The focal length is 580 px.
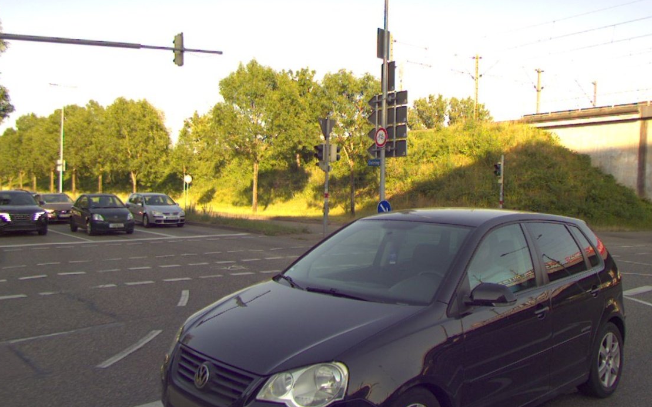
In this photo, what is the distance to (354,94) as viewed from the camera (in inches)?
1265

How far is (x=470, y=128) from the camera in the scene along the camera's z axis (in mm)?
39722

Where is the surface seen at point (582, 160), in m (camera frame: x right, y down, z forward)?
(16.01, -2.64, 37.03)

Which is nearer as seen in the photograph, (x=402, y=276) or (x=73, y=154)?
(x=402, y=276)

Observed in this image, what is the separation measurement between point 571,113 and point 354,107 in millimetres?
15881

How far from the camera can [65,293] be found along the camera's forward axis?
9.03 m

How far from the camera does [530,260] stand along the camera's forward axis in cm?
418

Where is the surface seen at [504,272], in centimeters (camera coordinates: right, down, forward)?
(126, 47, 417)

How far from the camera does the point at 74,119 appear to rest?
216 feet

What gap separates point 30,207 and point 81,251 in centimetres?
709

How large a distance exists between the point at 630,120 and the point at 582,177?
187 inches

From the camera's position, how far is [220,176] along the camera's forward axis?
219ft

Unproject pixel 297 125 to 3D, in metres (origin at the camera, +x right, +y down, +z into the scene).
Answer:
(-1.93, -5.14, 39.69)

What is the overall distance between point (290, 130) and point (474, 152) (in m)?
12.2

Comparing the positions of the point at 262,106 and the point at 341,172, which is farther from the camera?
the point at 341,172

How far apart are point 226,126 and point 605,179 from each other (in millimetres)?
22927

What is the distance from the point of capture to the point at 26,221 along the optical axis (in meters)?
20.4

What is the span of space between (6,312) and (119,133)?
190 feet

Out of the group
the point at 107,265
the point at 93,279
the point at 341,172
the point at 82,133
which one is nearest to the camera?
the point at 93,279

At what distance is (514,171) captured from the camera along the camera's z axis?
3470 cm

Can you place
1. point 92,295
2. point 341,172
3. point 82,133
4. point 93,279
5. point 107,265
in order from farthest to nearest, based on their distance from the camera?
point 82,133, point 341,172, point 107,265, point 93,279, point 92,295

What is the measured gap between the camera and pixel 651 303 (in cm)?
867
